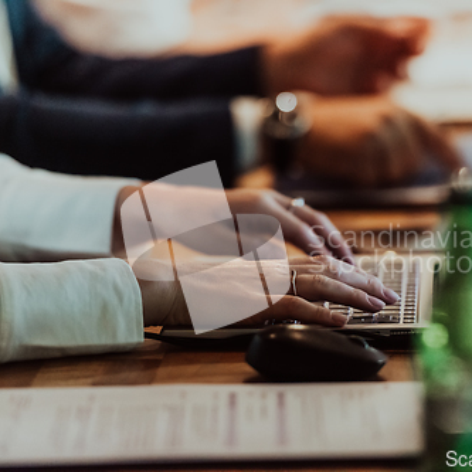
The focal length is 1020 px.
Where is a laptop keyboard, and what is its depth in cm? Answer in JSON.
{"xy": [391, 281], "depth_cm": 88.3}
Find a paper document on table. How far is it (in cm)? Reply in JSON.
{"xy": [194, 425], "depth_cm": 62.5}
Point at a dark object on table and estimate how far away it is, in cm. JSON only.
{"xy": [312, 355], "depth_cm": 66.4}
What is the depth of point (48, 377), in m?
0.71
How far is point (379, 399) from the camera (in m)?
0.65
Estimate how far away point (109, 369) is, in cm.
72.2
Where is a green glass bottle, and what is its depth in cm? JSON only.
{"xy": [469, 347], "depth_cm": 61.3}
